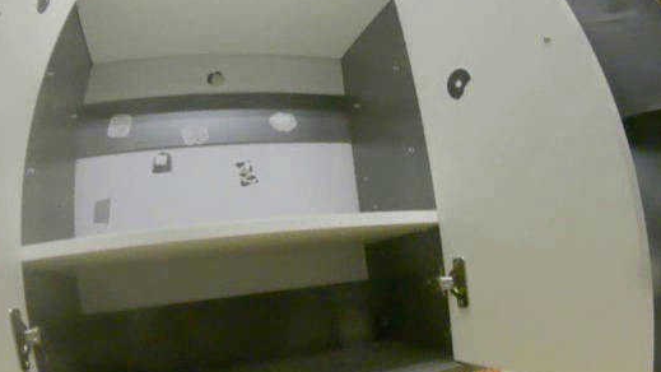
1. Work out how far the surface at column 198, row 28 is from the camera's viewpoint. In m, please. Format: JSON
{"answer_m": 0.637}
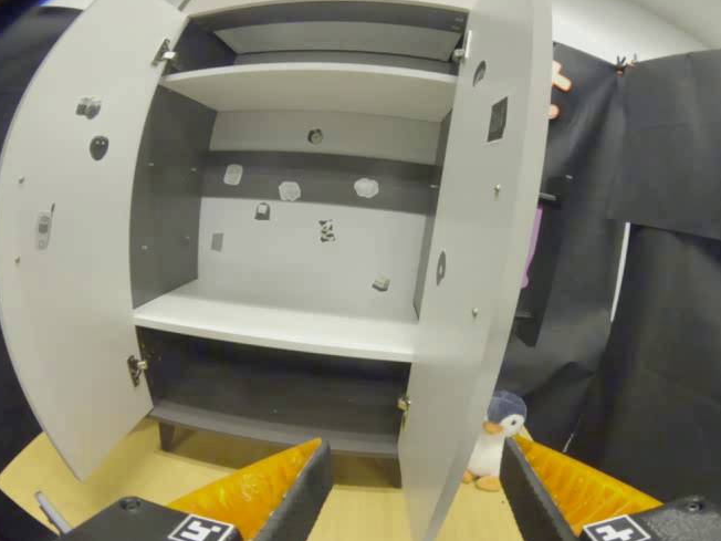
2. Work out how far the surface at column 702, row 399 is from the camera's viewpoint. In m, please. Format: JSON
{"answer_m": 0.527}
